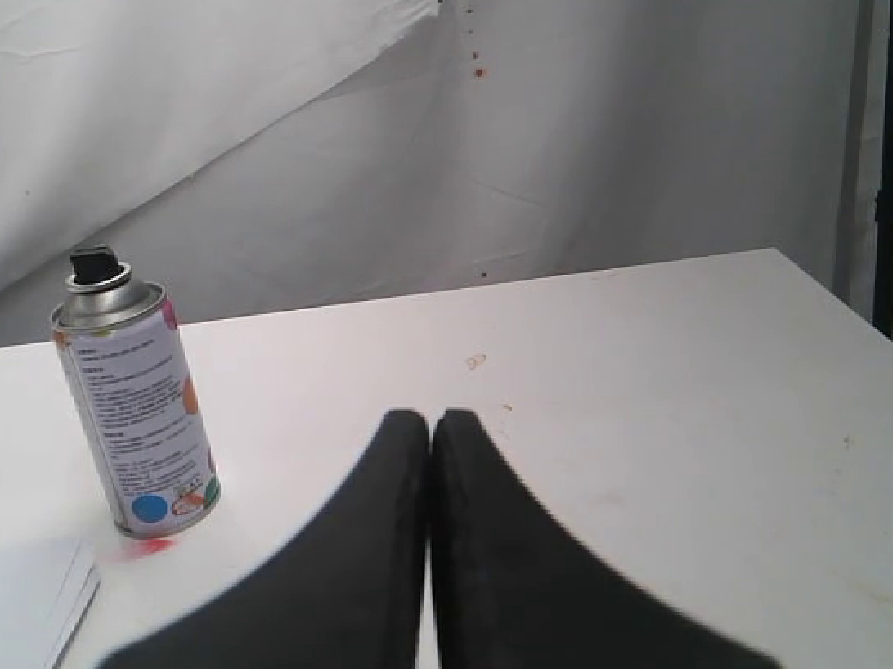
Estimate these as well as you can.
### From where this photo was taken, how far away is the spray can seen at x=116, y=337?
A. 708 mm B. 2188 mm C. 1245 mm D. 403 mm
D

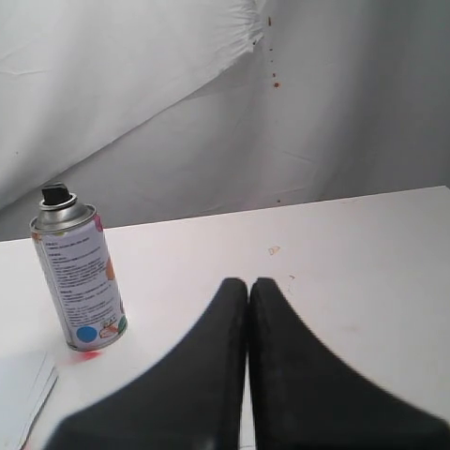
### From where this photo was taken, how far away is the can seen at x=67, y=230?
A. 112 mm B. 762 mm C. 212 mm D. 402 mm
D

